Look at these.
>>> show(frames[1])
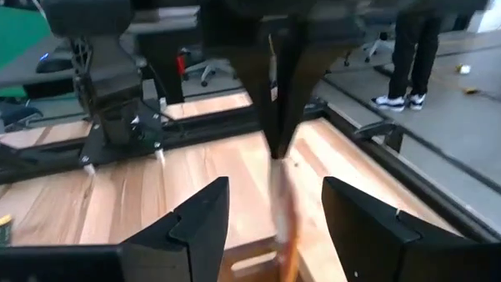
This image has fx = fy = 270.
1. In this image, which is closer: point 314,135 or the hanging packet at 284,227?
The hanging packet at 284,227.
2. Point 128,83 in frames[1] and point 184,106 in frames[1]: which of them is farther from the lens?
Point 184,106 in frames[1].
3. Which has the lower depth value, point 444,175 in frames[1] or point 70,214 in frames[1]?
Point 70,214 in frames[1].
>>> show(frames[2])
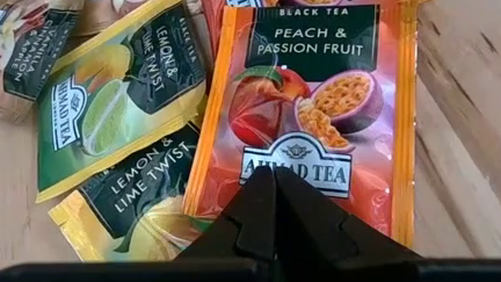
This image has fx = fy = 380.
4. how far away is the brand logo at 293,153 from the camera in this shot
9.9 cm.
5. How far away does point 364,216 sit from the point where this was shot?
9.2 cm.
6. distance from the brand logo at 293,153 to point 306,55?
2.9 cm.
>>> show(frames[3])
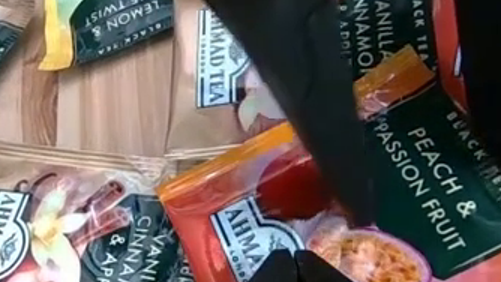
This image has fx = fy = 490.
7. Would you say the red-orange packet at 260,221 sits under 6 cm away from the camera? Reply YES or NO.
NO.
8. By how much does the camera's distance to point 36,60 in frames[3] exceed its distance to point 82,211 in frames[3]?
3.9 cm.
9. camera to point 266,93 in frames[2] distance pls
10.4 cm.
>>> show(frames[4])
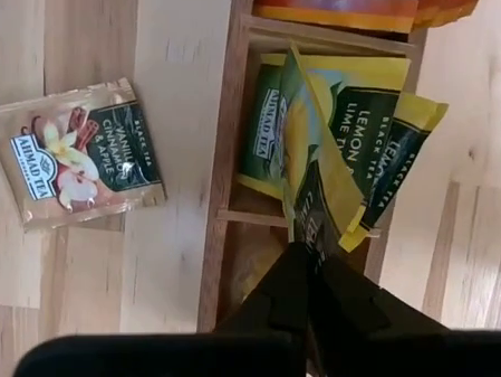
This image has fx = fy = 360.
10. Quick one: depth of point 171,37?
18.6 cm.
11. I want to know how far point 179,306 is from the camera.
21.0 cm.
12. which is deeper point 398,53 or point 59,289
Point 59,289.
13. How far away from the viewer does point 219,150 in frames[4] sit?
15.1 cm.
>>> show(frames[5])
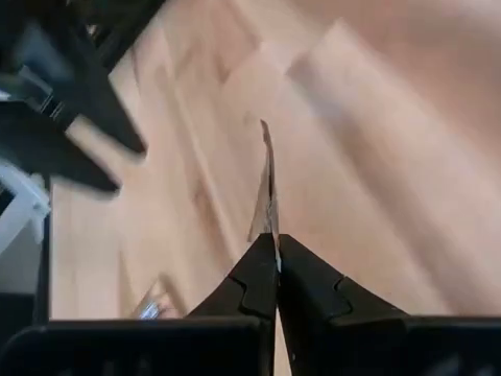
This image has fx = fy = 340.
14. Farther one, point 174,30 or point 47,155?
Point 174,30.
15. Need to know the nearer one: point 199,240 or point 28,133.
Point 28,133.
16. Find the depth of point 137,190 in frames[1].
38.2 cm.
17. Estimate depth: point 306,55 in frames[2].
10.5 cm.
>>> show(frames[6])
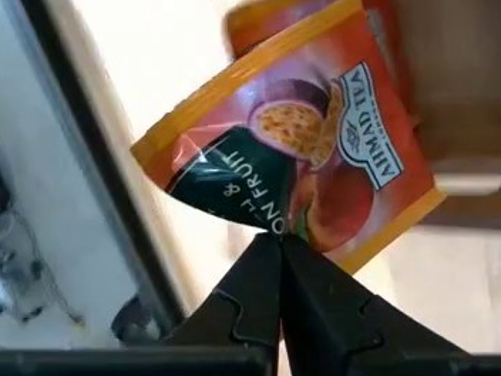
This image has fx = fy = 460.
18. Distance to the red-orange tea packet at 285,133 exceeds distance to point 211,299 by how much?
3.3 cm.
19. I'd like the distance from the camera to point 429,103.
18.0 cm.
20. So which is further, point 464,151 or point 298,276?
Point 464,151.
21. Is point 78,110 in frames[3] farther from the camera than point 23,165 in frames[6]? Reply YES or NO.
NO.
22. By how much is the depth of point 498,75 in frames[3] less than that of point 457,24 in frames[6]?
6.2 cm.
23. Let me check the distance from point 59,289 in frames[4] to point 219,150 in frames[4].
13.1 cm.
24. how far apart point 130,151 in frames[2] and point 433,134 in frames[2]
8.4 cm.
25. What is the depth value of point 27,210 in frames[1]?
35.9 cm.
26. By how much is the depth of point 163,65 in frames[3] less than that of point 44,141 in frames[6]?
192.3 cm.
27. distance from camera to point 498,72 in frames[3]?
10.0 cm.
